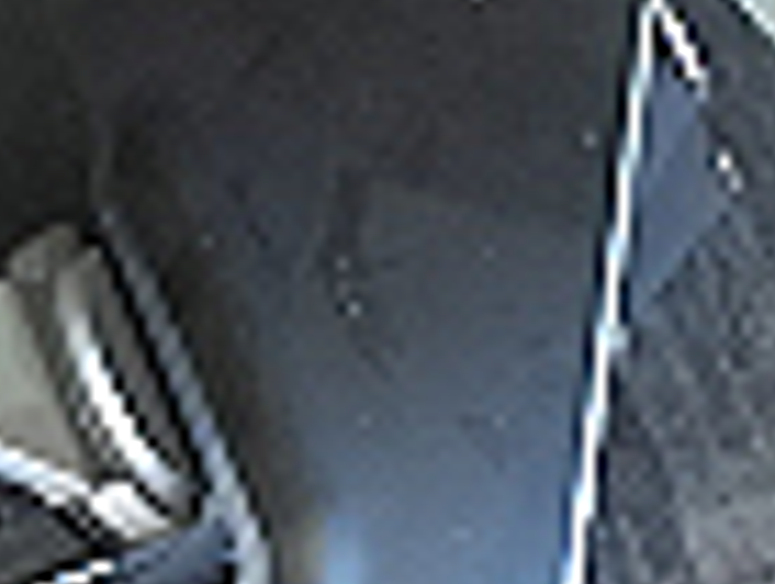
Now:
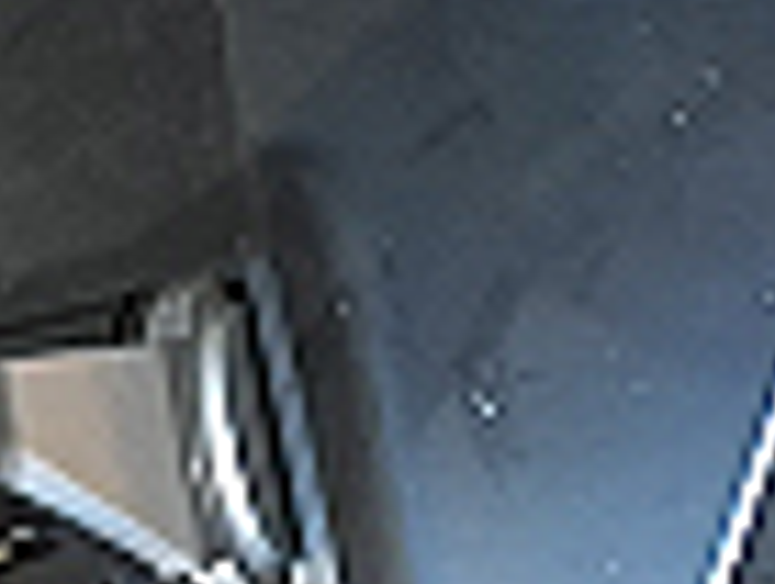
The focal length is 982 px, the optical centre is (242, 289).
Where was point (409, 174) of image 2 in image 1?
[242, 100]
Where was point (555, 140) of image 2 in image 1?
[369, 40]
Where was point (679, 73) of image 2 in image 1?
out of view
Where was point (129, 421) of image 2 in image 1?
out of view
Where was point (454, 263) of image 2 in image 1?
[298, 175]
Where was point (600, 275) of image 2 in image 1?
[433, 155]
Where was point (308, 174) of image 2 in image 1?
[149, 121]
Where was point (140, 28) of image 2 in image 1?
out of view
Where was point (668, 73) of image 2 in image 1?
out of view
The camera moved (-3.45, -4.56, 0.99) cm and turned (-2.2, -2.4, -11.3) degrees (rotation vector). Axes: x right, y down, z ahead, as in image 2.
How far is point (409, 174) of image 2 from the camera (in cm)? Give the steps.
Same point in image 1: (242, 100)
Lens distortion: small
Without the rotation = (242, 100) rotated by (2.2, 2.4, 11.3) degrees = (324, 68)
Shift in y = 68 - 174 = -106 px
Pixels from centre = 68 - 289 = -221 px
Depth = (focal length · move down - pixels from centre · move ahead) / shift = (982 · (-4.56) - (-221) · 0.99) / (-106) = (-4477.92 - (-218.79)) / (-106) = -4259.13 / (-106) = 40.2 cm
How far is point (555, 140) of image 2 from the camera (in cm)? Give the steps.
Same point in image 1: (369, 40)
Lens distortion: small
Without the rotation = (369, 40) rotated by (2.2, 2.4, 11.3) degrees = (463, 32)
Shift in y = 32 - 140 = -108 px
Pixels from centre = 32 - 289 = -257 px
Depth = (focal length · move down - pixels from centre · move ahead) / shift = (982 · (-4.56) - (-257) · 0.99) / (-108) = (-4477.92 - (-254.43)) / (-108) = -4223.49 / (-108) = 39.1 cm
